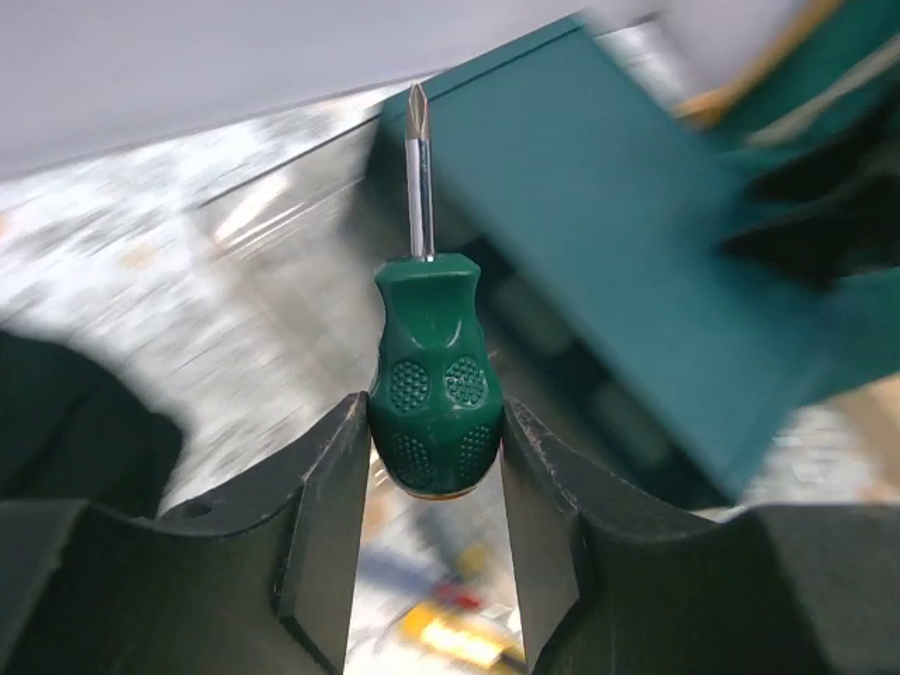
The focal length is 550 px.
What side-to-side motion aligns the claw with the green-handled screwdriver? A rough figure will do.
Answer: Approximately 1 millimeter to the right.
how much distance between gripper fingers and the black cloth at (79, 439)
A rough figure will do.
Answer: That's about 293 millimeters.
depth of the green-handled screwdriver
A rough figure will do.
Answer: Its depth is about 125 millimeters.
